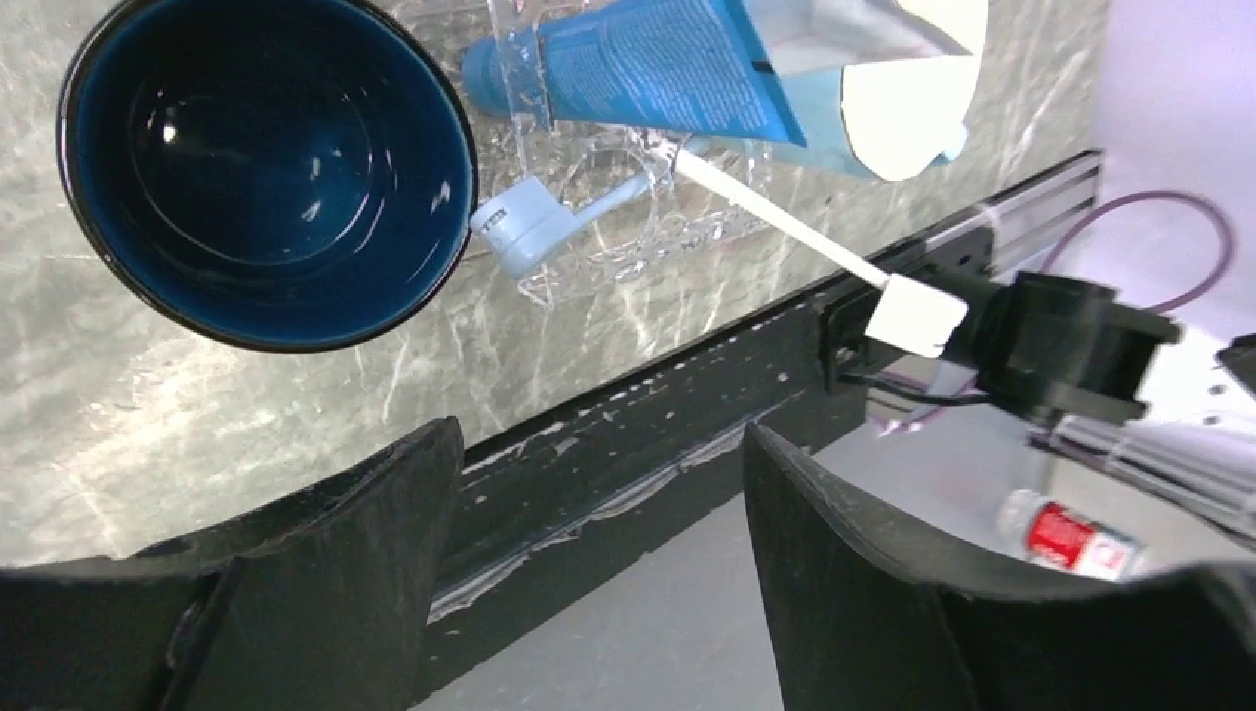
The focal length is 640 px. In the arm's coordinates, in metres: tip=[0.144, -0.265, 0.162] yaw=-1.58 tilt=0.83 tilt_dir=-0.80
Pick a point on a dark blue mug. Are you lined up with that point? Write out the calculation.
Dark blue mug: at (268, 147)
Spot straight below the gripper: (388, 301)
Gap right in the picture ≈ -0.038 m
Gap up in the picture ≈ 0.062 m
Picture right, in the arm's axes = (cos(yaw), sin(yaw)) = (cos(-1.58), sin(-1.58)) = (-0.009, -1.000)
Picture up, in the arm's axes = (-sin(yaw), cos(yaw)) = (1.000, -0.009)
Move = gap right × picture right + gap up × picture up = -0.038 × (-0.009, -1.000) + 0.062 × (1.000, -0.009) = (0.062, 0.037) m
Target = tip + move = (0.144, -0.265) + (0.062, 0.037) = (0.206, -0.228) m
Length of the move = √(0.062² + 0.037²) = 0.072 m
Lined up (within 0.02 m)? 0.072 ≥ 0.02, so no
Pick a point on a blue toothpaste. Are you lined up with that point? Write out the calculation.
Blue toothpaste: at (652, 62)
Spot straight below the gripper: (388, 301)
Gap right in the picture ≈ 0.031 m
Gap up in the picture ≈ 0.083 m
Picture right, in the arm's axes = (cos(yaw), sin(yaw)) = (cos(-1.58), sin(-1.58)) = (-0.009, -1.000)
Picture up, in the arm's axes = (-sin(yaw), cos(yaw)) = (1.000, -0.009)
Move = gap right × picture right + gap up × picture up = 0.031 × (-0.009, -1.000) + 0.083 × (1.000, -0.009) = (0.083, -0.032) m
Target = tip + move = (0.144, -0.265) + (0.083, -0.032) = (0.227, -0.297) m
Length of the move = √(0.083² + (-0.032)²) = 0.089 m
Lined up (within 0.02 m)? 0.089 ≥ 0.02, so no
